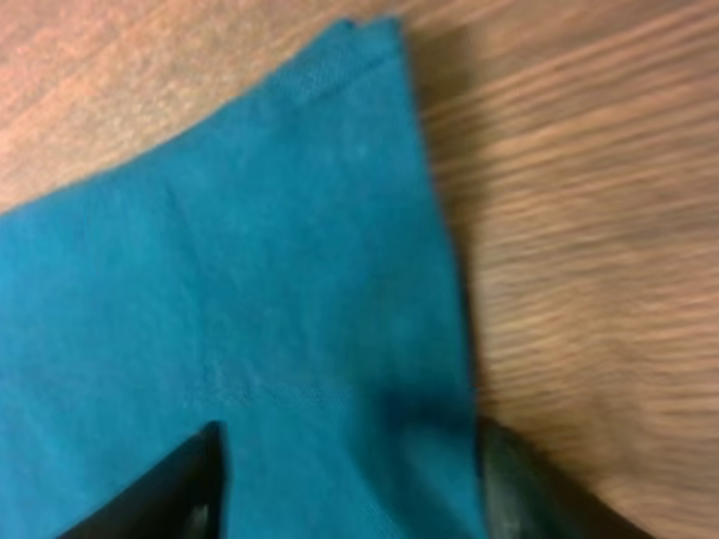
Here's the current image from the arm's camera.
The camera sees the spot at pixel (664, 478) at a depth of 8.4 centimeters.
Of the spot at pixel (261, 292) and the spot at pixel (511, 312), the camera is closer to the spot at pixel (511, 312).
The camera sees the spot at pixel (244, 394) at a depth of 13.2 centimeters.
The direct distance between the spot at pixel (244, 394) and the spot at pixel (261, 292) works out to 2.8 centimeters.
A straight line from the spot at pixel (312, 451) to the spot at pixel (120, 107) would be 12.9 centimeters long.
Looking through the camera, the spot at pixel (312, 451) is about 11.9 centimeters away.
